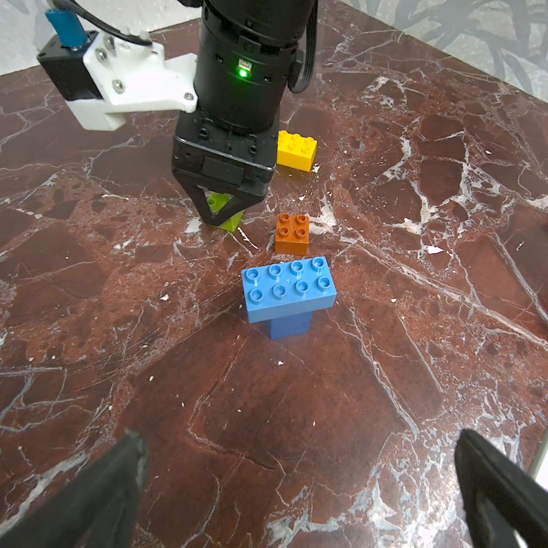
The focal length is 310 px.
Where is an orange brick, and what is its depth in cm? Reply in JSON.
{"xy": [291, 231], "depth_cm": 29.3}
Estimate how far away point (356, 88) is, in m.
0.472
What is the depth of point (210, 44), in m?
0.171
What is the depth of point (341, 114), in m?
0.434
